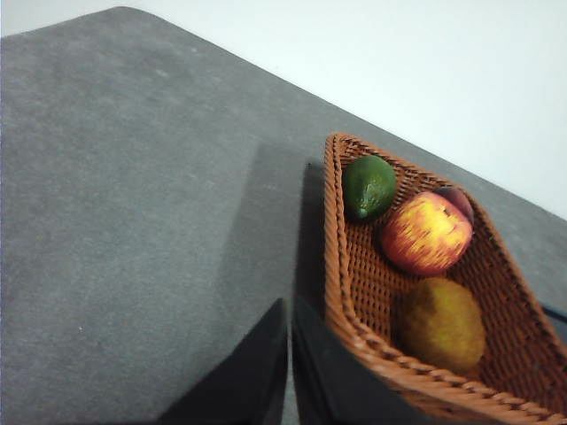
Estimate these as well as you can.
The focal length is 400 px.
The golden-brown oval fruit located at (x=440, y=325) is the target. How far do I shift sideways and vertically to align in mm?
The move is 99 mm right and 93 mm down.
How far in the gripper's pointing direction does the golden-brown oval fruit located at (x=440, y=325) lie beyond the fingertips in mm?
Still 121 mm.
